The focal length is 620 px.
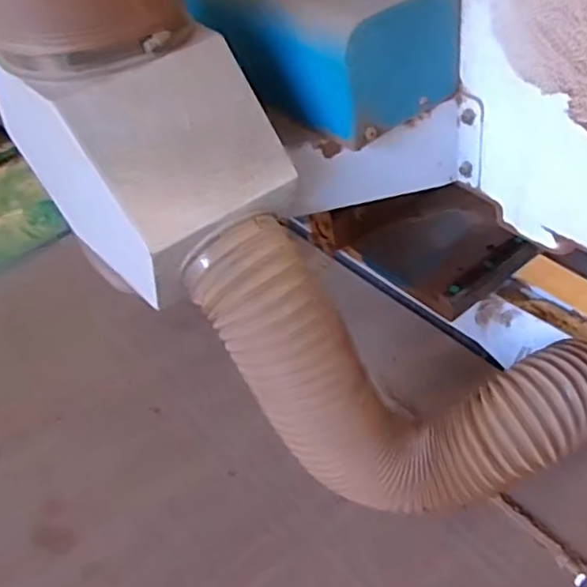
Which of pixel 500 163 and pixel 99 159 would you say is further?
pixel 500 163

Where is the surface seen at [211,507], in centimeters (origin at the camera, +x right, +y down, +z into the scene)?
(-10.2, 27.5, 78.9)

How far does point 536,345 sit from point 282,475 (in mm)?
362

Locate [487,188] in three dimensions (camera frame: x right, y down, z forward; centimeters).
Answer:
(21.5, -11.3, 68.5)

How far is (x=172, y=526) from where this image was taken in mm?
775

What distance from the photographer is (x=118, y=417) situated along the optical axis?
38.23 inches

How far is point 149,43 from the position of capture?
53.4 centimetres

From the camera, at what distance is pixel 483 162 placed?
667mm

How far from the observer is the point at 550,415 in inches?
23.08

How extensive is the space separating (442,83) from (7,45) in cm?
37.0

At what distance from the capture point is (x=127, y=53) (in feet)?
1.834

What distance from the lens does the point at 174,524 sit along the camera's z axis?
77.7 cm

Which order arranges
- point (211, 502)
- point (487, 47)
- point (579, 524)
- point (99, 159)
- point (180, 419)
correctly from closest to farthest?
1. point (99, 159)
2. point (487, 47)
3. point (579, 524)
4. point (211, 502)
5. point (180, 419)

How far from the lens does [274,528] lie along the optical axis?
0.749m

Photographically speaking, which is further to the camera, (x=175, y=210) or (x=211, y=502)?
(x=211, y=502)

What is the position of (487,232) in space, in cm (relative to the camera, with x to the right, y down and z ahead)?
(25.9, -7.9, 81.7)

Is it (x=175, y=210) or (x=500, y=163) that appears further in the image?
(x=500, y=163)

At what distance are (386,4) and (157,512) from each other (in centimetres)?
62.5

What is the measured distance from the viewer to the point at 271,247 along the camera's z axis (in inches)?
22.71

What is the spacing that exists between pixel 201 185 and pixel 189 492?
0.435 metres

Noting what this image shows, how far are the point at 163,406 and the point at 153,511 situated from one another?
7.58 inches

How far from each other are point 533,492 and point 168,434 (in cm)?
52.0

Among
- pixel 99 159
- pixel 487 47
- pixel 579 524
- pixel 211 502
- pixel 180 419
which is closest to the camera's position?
pixel 99 159
